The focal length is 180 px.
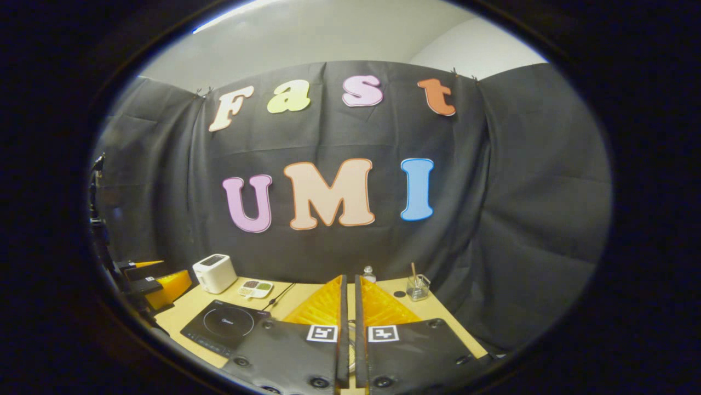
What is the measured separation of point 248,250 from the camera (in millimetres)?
748

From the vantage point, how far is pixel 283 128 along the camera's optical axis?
2.339 ft

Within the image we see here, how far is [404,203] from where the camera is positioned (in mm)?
779

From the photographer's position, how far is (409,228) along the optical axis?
2.619 feet

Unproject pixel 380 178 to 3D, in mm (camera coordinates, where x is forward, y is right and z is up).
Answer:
(758, 128, 117)

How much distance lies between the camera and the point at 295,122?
2.363ft

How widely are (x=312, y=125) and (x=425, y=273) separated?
40.31 inches

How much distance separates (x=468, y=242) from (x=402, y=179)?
0.558 metres

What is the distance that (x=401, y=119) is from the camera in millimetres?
721

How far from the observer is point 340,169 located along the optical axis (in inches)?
29.29

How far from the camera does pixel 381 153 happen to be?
744 millimetres

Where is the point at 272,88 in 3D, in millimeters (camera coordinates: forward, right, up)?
(681, -423, 687)

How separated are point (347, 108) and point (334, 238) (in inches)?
27.00

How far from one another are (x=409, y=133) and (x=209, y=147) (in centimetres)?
102.1
